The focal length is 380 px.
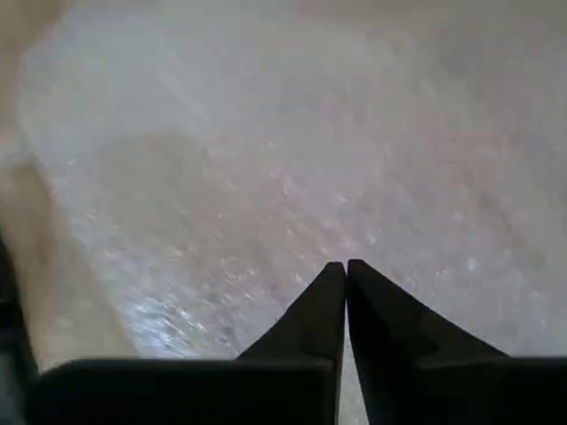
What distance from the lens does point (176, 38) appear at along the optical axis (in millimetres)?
233

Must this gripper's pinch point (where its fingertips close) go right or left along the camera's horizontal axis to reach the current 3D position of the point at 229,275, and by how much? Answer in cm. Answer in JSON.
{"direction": "left", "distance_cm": 4.6}

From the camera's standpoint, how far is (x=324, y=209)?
186mm

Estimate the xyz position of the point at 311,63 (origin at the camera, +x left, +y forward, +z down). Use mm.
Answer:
(-15, 207, -81)

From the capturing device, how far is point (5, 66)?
10.37 inches

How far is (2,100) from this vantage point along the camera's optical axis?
10.11 inches

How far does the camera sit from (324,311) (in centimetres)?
7.2

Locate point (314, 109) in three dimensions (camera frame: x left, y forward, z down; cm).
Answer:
(-1.7, 20.0, -5.4)

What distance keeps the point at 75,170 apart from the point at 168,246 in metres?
0.078

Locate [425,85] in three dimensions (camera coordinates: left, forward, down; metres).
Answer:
(-0.072, 0.188, -0.064)

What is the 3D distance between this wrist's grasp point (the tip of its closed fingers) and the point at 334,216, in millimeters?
79

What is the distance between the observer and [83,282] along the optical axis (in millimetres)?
209

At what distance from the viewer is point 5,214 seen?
0.234 m

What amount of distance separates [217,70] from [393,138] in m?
0.107

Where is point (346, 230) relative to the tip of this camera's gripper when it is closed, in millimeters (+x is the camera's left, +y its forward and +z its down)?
(-11, 74, -10)

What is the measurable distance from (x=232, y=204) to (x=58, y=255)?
0.101 m

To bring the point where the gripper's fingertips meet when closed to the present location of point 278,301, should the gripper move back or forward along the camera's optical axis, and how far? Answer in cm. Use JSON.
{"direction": "forward", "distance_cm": 7.4}

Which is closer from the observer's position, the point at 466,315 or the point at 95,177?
the point at 466,315

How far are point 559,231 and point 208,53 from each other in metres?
0.204

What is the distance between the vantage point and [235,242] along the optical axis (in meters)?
0.194

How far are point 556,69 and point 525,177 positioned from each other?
0.191ft

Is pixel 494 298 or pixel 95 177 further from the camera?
pixel 95 177

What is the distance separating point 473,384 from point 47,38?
0.310 m

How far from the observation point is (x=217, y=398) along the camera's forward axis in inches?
1.37
